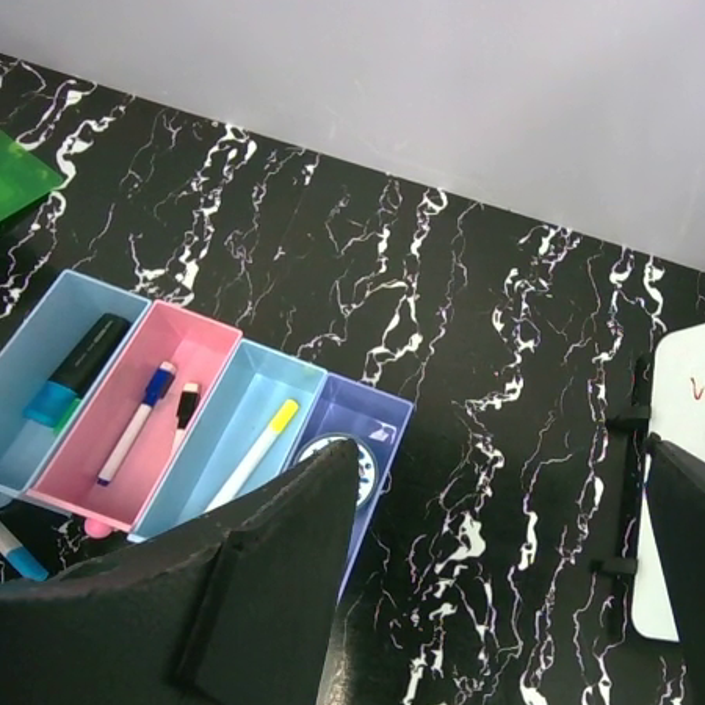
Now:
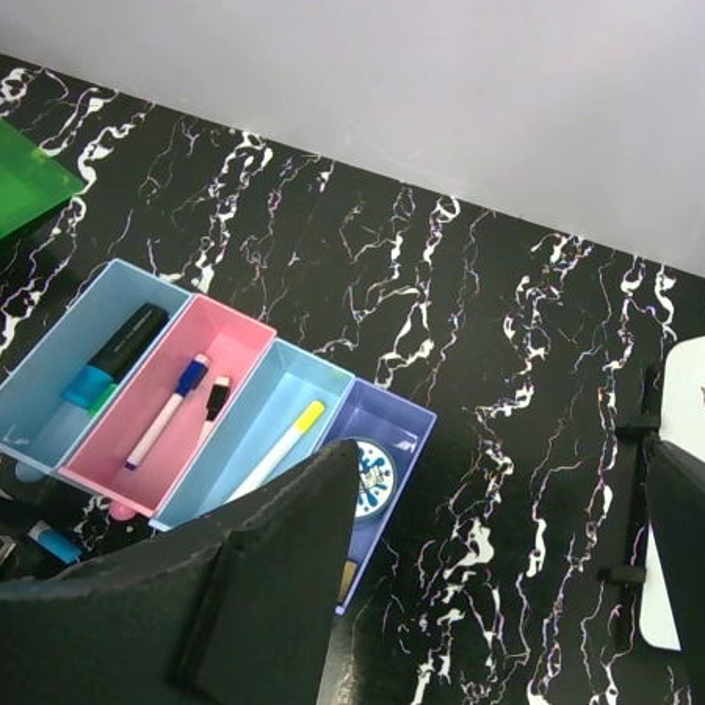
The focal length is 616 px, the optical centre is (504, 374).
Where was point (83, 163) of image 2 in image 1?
[62, 157]
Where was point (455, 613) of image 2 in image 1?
[447, 607]
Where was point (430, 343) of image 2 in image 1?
[418, 337]
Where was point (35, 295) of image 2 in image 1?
[14, 292]
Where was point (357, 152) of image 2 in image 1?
[343, 145]
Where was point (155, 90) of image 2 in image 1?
[135, 82]
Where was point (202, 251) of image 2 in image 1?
[186, 246]
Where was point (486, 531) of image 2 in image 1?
[477, 525]
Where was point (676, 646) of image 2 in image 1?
[671, 638]
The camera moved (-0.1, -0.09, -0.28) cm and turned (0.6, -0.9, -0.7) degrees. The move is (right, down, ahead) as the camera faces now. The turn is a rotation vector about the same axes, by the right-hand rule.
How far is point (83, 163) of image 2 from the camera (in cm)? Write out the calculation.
In image 1: (62, 157)
Lens distortion: small
Without the rotation = (62, 157) rotated by (-0.6, 0.9, 0.7) degrees = (81, 161)
Shift in x = 81 - 83 = -2 px, too small to triangulate
Estimated depth ≈ 59.9 cm
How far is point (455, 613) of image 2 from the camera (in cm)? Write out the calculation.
In image 1: (447, 607)
Lens distortion: small
Without the rotation = (447, 607) rotated by (-0.6, 0.9, 0.7) degrees = (454, 613)
Shift in x = 454 - 455 = -1 px, too small to triangulate
Estimated depth ≈ 51.8 cm
